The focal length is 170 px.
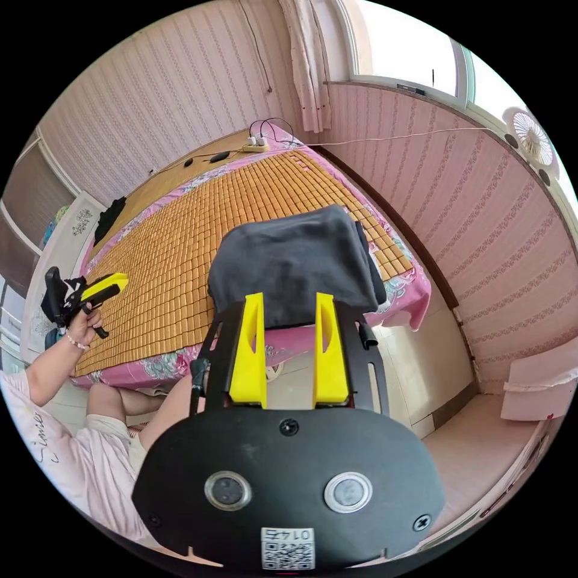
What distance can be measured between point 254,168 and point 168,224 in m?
0.513

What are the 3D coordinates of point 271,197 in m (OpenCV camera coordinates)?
(-0.070, -0.374, 0.587)

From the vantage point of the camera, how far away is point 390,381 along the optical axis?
76.6cm

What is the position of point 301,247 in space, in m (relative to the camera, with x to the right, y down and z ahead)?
(0.024, -0.094, 0.330)

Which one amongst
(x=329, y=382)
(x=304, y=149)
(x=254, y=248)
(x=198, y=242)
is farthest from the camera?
(x=304, y=149)

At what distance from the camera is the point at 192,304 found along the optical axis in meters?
0.452

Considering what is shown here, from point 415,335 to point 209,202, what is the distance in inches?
51.94

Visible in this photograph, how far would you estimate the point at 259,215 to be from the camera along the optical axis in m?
0.554

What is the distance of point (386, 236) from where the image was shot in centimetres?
42.9

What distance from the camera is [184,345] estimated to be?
1.330 feet

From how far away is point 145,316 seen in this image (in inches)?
18.31

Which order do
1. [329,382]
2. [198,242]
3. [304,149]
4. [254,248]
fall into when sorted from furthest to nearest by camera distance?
[304,149] > [198,242] > [254,248] > [329,382]

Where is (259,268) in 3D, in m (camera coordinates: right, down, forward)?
(-0.063, -0.052, 0.339)

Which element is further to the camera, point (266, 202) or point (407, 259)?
point (266, 202)

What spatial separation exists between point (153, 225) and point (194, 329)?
71.6 cm

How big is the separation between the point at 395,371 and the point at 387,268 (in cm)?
72.8

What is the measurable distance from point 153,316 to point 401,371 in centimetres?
119.9

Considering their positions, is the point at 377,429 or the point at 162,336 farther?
the point at 162,336

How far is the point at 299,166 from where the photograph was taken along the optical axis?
2.164 feet

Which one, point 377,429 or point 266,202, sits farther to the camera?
point 266,202

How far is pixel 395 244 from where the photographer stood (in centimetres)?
41.1

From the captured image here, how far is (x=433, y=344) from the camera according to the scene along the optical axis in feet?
2.599

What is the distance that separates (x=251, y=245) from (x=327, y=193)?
404mm
